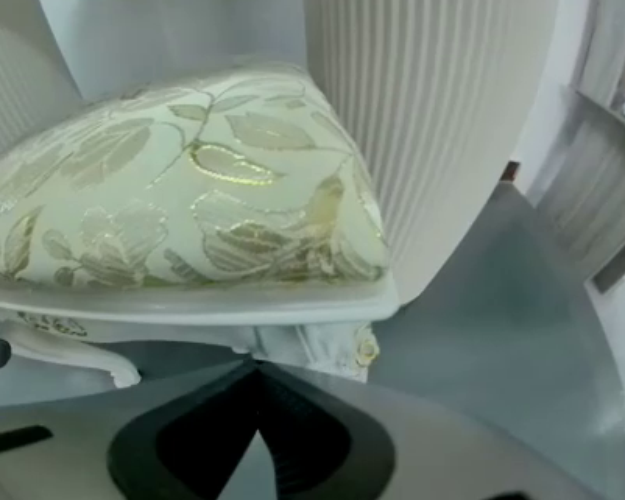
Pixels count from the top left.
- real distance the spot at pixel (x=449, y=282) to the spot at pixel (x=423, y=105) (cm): 42.5
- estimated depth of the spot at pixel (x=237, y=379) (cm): 8.5
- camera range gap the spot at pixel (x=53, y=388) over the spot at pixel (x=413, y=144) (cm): 3.7
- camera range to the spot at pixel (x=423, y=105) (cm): 19.8
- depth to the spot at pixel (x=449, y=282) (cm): 51.3
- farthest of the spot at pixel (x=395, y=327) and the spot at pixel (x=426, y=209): spot at pixel (x=395, y=327)
